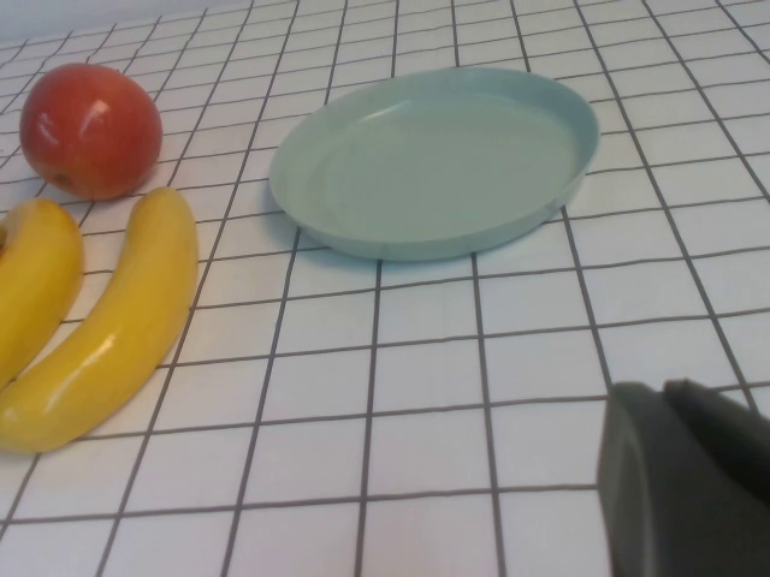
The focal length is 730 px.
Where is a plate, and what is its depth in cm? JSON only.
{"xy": [442, 162], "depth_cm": 48.9}
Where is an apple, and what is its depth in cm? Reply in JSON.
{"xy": [89, 131], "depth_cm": 48.6}
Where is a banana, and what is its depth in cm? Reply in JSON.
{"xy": [92, 373], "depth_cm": 33.9}
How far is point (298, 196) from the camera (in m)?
0.48
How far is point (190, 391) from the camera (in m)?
0.36
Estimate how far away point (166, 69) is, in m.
0.73
